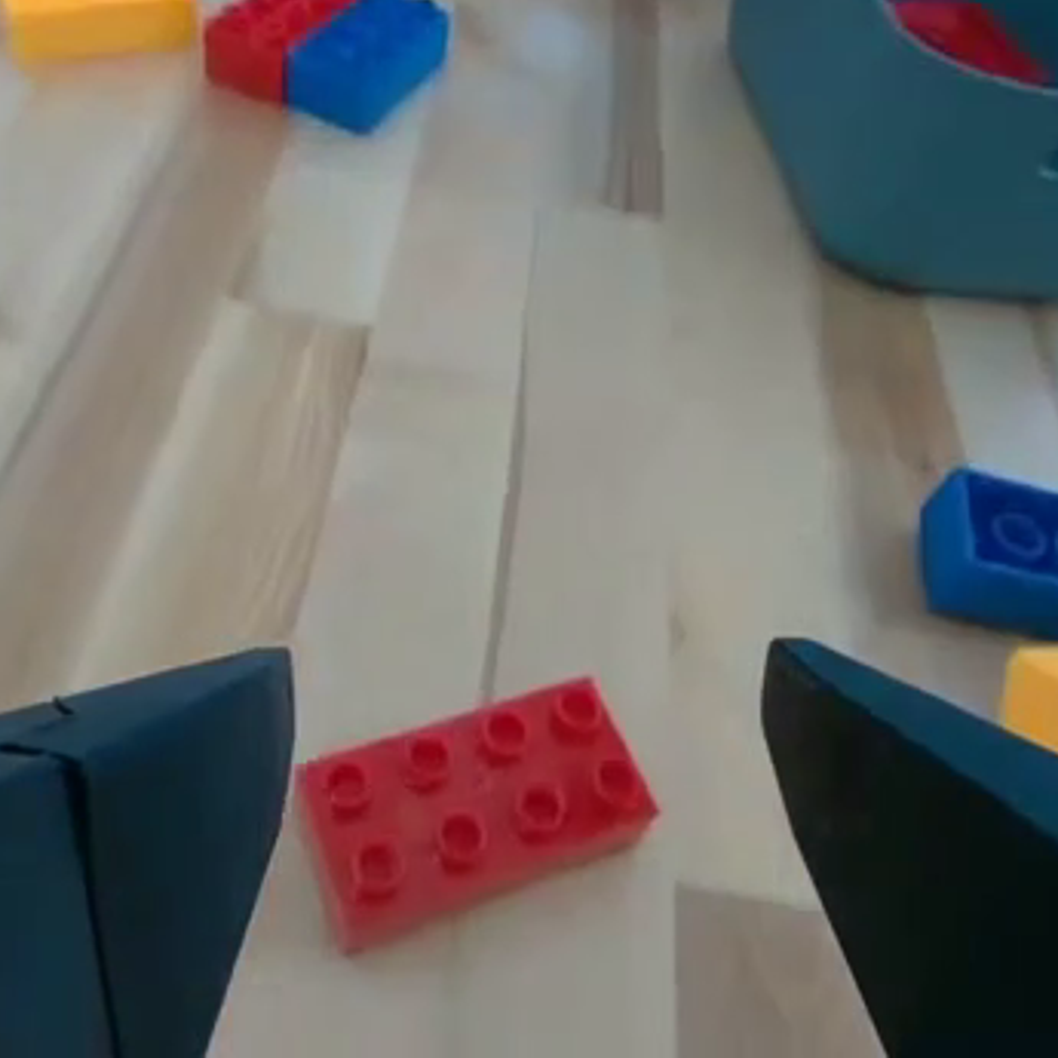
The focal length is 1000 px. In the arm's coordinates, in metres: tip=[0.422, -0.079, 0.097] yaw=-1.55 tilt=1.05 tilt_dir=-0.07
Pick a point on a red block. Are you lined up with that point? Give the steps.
Red block: at (486, 798)
Where the gripper would land if it went straight down: (418, 937)
Error right in the picture: about 0.011 m
Error up in the picture: about 0.023 m
Picture right, in the arm's axes = (cos(yaw), sin(yaw)) = (cos(-1.55), sin(-1.55)) = (0.021, -1.000)
Picture up, in the arm's axes = (-sin(yaw), cos(yaw)) = (1.000, 0.021)
Move = error right * picture right + error up * picture up = 0.011 * (0.021, -1.000) + 0.023 * (1.000, 0.021) = (0.023, -0.011) m
New position = tip + move = (0.422, -0.079) + (0.023, -0.011) = (0.445, -0.090) m
Distance to move = sqrt(0.023^2 + (-0.011)^2) = 0.025 m
Lined up (within 0.02 m)? 0.025 >= 0.02, so no
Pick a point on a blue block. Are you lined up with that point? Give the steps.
Blue block: at (1053, 565)
Where the gripper would land if it went straight down: (418, 937)
Error right in the picture: about 0.153 m
Error up in the picture: about 0.090 m
Picture right, in the arm's axes = (cos(yaw), sin(yaw)) = (cos(-1.55), sin(-1.55)) = (0.021, -1.000)
Picture up, in the arm's axes = (-sin(yaw), cos(yaw)) = (1.000, 0.021)
Move = error right * picture right + error up * picture up = 0.153 * (0.021, -1.000) + 0.090 * (1.000, 0.021) = (0.093, -0.151) m
New position = tip + move = (0.422, -0.079) + (0.093, -0.151) = (0.515, -0.230) m
Distance to move = sqrt(0.093^2 + (-0.151)^2) = 0.177 m
Lined up (within 0.02 m)? 0.177 >= 0.02, so no
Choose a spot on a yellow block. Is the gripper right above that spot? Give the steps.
Yellow block: at (93, 4)
Where the gripper would land if it went straight down: (418, 937)
Error right in the picture: about -0.119 m
Error up in the picture: about 0.293 m
Picture right, in the arm's axes = (cos(yaw), sin(yaw)) = (cos(-1.55), sin(-1.55)) = (0.021, -1.000)
Picture up, in the arm's axes = (-sin(yaw), cos(yaw)) = (1.000, 0.021)
Move = error right * picture right + error up * picture up = -0.119 * (0.021, -1.000) + 0.293 * (1.000, 0.021) = (0.291, 0.125) m
New position = tip + move = (0.422, -0.079) + (0.291, 0.125) = (0.713, 0.046) m
Distance to move = sqrt(0.291^2 + 0.125^2) = 0.317 m
Lined up (within 0.02 m)? 0.317 >= 0.02, so no
